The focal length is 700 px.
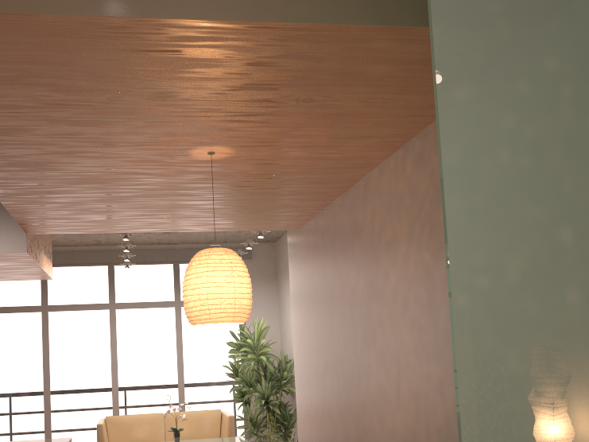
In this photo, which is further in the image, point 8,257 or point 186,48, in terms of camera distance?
point 8,257

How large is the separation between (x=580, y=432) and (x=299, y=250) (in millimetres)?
5468

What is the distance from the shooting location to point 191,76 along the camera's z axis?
313cm

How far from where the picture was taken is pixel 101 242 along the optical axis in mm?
10510

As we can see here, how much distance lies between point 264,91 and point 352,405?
289cm

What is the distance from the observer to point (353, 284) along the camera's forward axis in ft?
17.4

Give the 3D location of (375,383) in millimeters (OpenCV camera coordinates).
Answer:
(565, 1129, 4834)

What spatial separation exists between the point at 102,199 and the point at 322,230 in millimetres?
1914

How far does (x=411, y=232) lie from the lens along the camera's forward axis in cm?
425

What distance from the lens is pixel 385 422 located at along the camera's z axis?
464 centimetres

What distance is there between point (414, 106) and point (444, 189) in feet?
7.35

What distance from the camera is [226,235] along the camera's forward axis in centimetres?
1061

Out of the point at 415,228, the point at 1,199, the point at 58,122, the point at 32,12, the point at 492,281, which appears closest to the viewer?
the point at 492,281

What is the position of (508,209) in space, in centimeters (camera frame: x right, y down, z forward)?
(47, -2, 158)

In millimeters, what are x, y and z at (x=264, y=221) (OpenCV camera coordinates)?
(-279, 6, 6482)

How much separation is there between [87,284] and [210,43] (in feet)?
28.0

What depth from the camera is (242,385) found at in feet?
31.5

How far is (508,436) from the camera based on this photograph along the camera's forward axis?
1477mm

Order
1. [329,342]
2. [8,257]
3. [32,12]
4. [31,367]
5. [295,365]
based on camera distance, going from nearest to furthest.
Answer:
1. [32,12]
2. [329,342]
3. [8,257]
4. [295,365]
5. [31,367]

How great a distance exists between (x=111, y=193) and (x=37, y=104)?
181 centimetres

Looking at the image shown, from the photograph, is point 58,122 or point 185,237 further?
point 185,237

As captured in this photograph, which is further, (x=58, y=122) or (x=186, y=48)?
(x=58, y=122)

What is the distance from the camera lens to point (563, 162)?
163 cm
